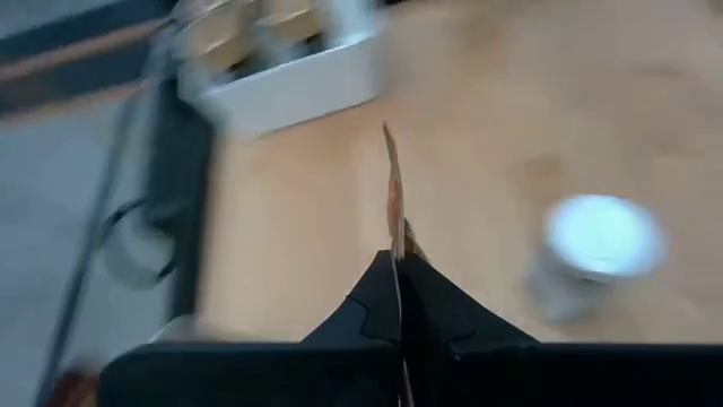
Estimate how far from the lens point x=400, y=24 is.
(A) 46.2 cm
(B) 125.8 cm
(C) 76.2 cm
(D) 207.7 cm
(A)
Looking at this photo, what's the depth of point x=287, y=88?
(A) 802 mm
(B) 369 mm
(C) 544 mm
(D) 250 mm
(B)
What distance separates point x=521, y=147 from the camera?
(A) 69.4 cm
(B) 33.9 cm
(B)
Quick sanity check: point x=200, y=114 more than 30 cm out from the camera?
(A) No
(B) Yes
(B)
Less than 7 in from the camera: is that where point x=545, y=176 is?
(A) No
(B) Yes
(A)
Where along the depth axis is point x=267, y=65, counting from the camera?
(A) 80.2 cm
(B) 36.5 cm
(B)
